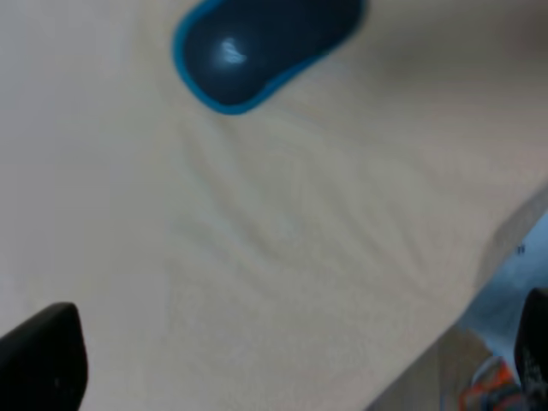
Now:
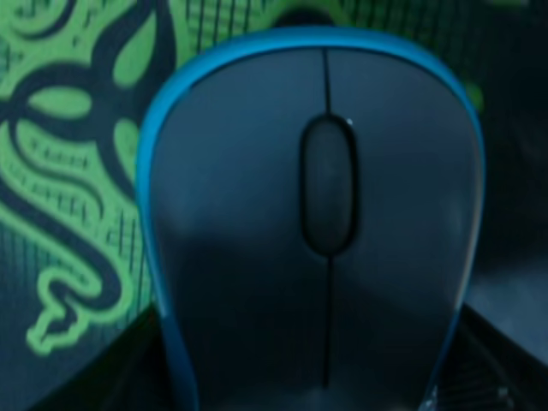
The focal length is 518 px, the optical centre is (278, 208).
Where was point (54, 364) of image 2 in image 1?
out of view
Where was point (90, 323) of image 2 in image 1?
out of view
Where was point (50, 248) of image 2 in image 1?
out of view
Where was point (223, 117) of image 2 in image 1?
out of view
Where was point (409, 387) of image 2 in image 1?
on the gripper
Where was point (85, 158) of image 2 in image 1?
out of view
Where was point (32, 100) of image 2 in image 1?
out of view
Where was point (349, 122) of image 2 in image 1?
out of view
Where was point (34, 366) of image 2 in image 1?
out of view
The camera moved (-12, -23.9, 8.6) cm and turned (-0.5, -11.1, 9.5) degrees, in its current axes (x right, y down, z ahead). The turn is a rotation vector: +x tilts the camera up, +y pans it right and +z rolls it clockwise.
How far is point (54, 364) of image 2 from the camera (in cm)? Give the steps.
In image 1: out of view, so can't triangulate
Estimated depth ≈ 17.2 cm
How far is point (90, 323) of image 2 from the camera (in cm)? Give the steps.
In image 1: out of view, so can't triangulate
Estimated depth ≈ 16.4 cm
